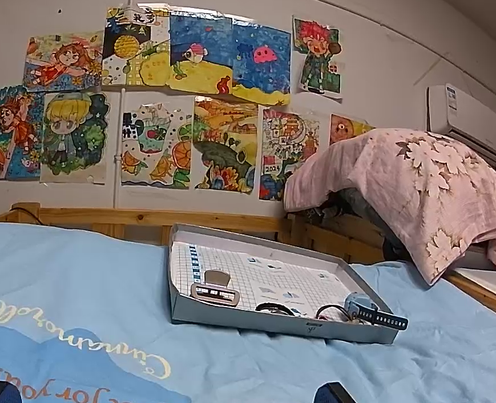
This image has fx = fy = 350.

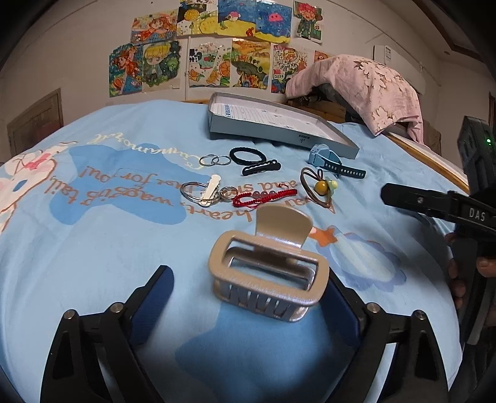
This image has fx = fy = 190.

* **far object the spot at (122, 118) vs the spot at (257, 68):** The spot at (257, 68)
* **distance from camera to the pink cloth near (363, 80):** 491 mm
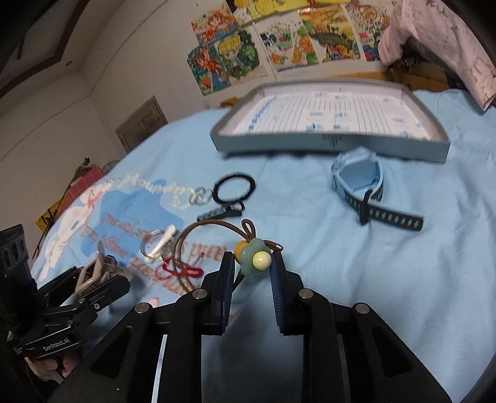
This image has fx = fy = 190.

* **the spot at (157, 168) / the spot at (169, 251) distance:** 208 mm
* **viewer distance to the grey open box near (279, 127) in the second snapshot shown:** 326 mm
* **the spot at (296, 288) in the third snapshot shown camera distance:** 82 mm
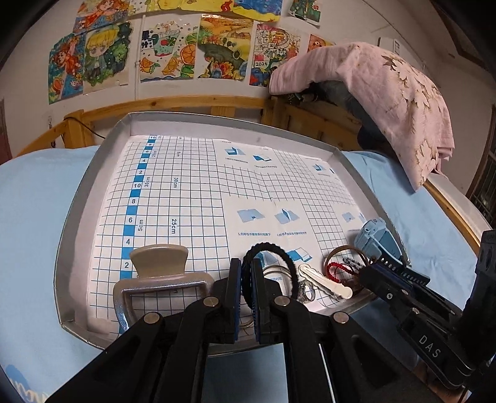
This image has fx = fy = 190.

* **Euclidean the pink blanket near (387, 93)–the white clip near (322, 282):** 480 mm
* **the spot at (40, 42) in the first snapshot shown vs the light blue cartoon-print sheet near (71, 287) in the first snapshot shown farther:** The spot at (40, 42) in the first snapshot shown
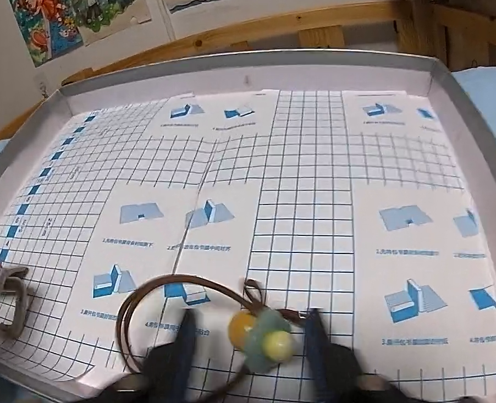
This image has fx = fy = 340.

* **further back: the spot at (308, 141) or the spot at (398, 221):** The spot at (308, 141)
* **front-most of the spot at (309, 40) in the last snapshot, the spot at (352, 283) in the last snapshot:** The spot at (352, 283) in the last snapshot
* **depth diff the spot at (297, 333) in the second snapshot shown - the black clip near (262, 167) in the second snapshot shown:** -171 mm
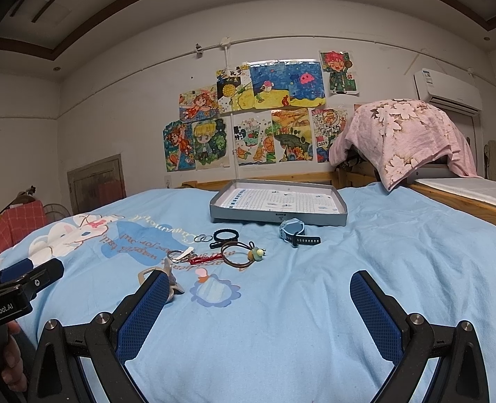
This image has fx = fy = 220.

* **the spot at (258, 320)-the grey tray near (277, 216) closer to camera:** The spot at (258, 320)
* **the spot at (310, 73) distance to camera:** 1282 mm
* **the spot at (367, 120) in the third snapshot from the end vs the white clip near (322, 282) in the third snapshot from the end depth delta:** 236 mm
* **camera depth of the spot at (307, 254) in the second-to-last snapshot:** 157 mm
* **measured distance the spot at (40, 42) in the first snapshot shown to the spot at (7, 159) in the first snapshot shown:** 498 mm
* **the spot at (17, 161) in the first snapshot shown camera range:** 1135 mm
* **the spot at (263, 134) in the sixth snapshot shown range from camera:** 1420 mm
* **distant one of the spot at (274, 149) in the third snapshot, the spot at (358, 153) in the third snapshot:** The spot at (274, 149) in the third snapshot
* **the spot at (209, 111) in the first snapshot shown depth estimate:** 1355 mm
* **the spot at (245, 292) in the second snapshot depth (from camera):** 86 mm
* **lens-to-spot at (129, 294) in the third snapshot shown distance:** 154 mm
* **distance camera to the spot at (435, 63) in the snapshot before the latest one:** 221 mm
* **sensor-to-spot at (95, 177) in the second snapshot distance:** 167 mm
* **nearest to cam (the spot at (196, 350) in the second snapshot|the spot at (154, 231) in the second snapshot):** The spot at (196, 350) in the second snapshot
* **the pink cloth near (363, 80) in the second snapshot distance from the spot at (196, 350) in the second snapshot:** 866 mm
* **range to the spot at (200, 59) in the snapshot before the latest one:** 270 mm
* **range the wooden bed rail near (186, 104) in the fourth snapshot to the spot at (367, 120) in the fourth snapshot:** 756 mm
